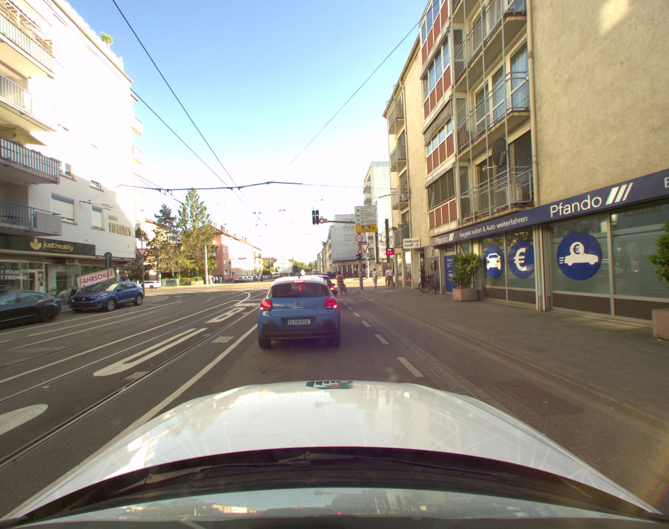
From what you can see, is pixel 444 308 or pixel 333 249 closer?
pixel 444 308

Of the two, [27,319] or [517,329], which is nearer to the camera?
[517,329]

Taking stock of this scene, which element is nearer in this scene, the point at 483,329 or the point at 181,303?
the point at 483,329

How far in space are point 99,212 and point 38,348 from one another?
1748 centimetres

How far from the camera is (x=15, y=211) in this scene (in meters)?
14.7

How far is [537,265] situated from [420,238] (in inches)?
364

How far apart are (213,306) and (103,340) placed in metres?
7.32

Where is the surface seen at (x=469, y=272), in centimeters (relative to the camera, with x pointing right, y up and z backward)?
(528, -33, -1147)

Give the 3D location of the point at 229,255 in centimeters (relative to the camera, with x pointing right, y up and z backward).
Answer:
(-2756, 231, -7498)

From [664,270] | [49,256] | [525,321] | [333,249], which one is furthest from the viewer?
[333,249]

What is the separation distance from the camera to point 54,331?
888cm

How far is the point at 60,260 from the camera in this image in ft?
57.6

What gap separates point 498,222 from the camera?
957 centimetres

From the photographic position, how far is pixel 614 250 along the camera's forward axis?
659cm

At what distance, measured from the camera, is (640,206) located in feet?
22.3

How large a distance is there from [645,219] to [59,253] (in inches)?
1054

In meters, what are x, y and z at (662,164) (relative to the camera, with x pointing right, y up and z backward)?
(6.10, 1.83, -5.60)

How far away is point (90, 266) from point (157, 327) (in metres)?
17.6

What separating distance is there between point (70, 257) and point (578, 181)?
24457 mm

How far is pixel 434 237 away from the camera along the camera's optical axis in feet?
47.7

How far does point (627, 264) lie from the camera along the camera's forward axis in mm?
6377

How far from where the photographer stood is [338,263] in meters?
73.9

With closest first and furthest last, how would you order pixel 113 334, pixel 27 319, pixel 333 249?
pixel 113 334 → pixel 27 319 → pixel 333 249
